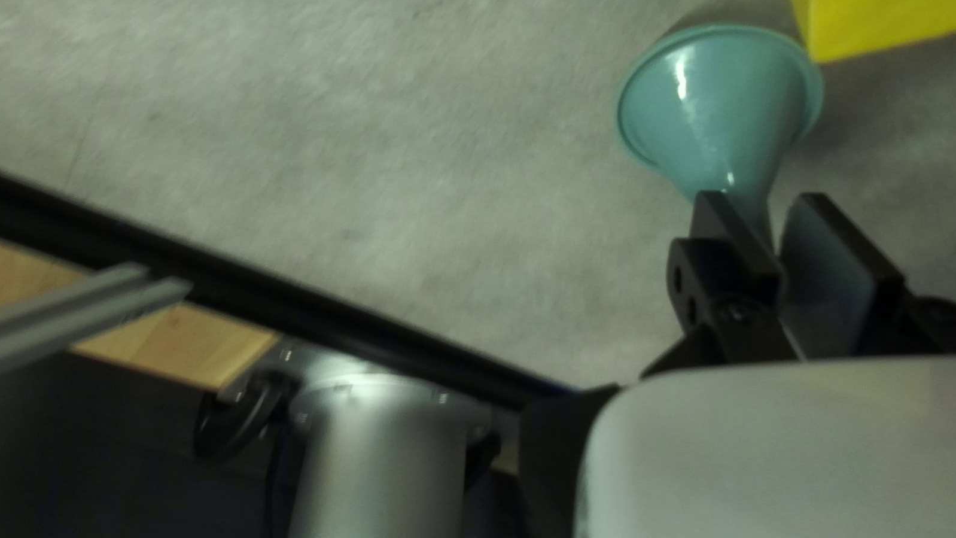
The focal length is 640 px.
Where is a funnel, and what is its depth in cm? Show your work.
Location: (722, 90)
Endpoints: (685, 195), (747, 26)
Size in pixels = √((747 − 685)² + (195 − 26)²) = 180 px
Actual size ≈ 4.5 cm
Depth = focal length × actual size / size in pixels = 640 × 4.5 / 180 = 16.0 cm
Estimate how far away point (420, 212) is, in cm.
26.1
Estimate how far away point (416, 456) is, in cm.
35.2
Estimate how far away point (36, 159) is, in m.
0.242
